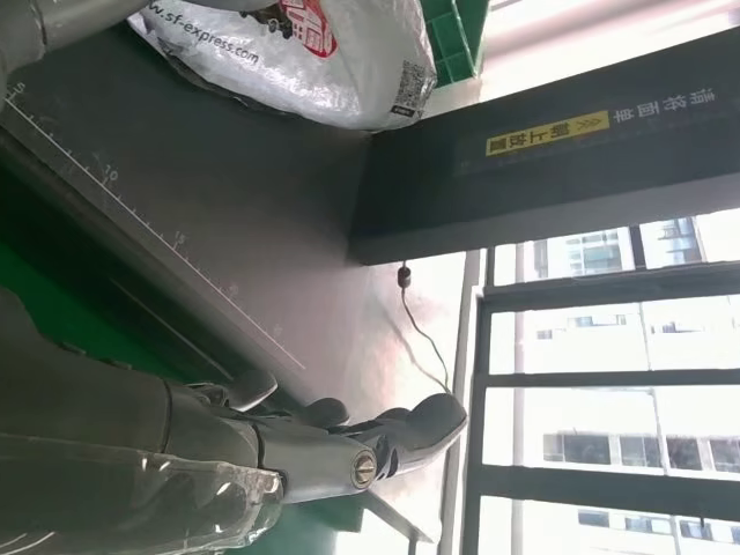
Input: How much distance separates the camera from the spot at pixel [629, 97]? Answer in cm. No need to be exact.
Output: About 39 cm.
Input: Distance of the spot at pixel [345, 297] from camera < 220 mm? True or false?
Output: False.
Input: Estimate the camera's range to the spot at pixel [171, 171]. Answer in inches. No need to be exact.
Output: About 11 in.
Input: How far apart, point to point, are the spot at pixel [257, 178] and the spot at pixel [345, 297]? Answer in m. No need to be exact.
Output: My estimate is 0.13 m.
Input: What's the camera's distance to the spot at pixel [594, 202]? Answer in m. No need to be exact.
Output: It's about 0.36 m away.
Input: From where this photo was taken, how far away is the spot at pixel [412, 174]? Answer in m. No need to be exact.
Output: The depth is 0.45 m.
